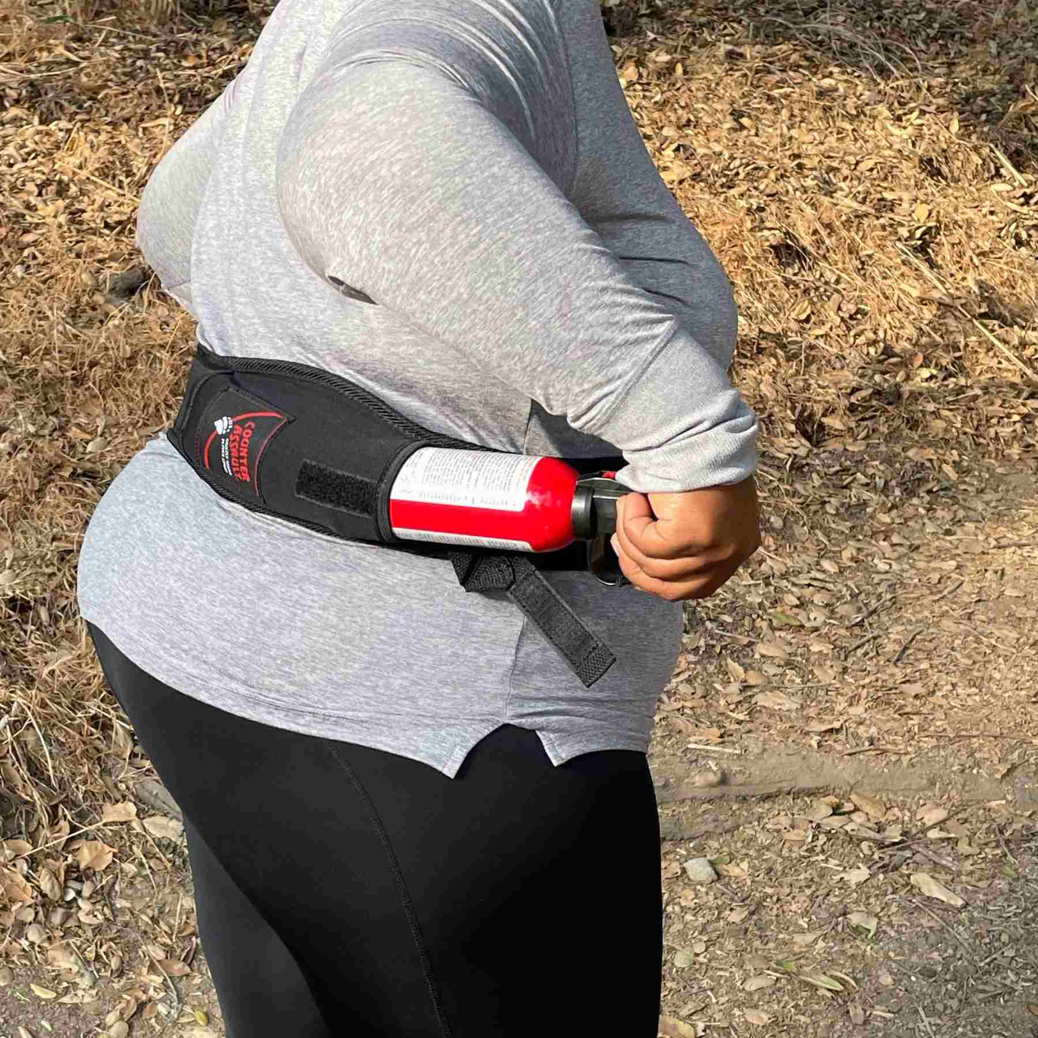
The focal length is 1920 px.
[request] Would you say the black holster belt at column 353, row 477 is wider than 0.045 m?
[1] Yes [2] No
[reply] [1] Yes
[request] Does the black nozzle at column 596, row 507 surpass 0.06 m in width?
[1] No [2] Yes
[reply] [1] No
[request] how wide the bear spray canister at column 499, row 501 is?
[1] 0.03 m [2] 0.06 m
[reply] [2] 0.06 m
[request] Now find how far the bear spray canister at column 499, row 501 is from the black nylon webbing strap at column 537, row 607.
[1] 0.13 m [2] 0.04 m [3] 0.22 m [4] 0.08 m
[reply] [4] 0.08 m
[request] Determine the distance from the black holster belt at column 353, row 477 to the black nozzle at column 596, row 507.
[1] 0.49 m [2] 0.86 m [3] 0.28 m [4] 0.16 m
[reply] [4] 0.16 m
